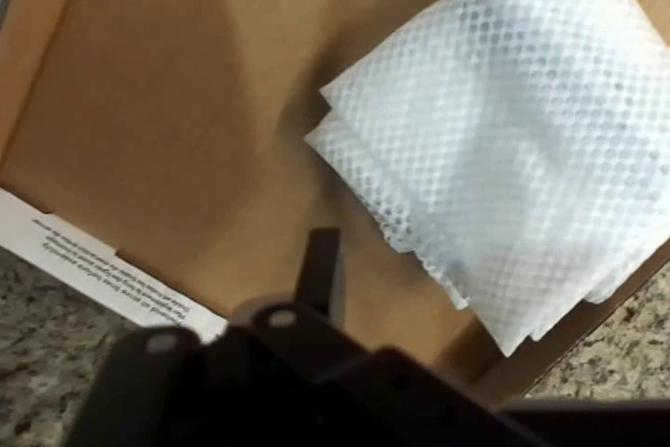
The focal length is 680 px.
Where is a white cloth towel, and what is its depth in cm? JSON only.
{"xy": [526, 138], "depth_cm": 31.5}
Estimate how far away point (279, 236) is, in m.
0.39
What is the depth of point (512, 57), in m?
0.31
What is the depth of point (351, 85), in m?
0.33
